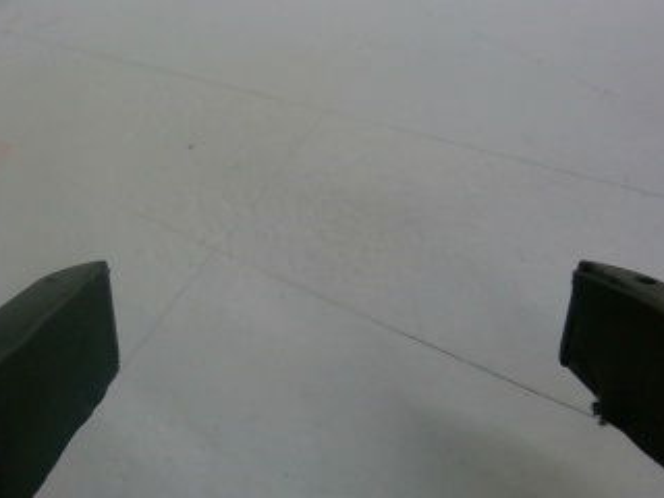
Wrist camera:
I'd like the distance from the camera to point <443, 239>. Give it in mm. Just the number. Answer: 176
Give me the depth of point <453, 181>. Give it in mm. Just the number. Answer: 192
From the camera's point of view, is point <316, 216> more than 300 mm away? Answer: No
Distance of point <349, 21> relative to point <609, 430> (mm)? Just the number. Answer: 242
If I drew a straight line from point <135, 129> to point <443, 239>, how long would it be (mm)? Just the number. Answer: 167
Checking: how far is point <349, 21> from my camera right now (mm)? Just the number. Answer: 270
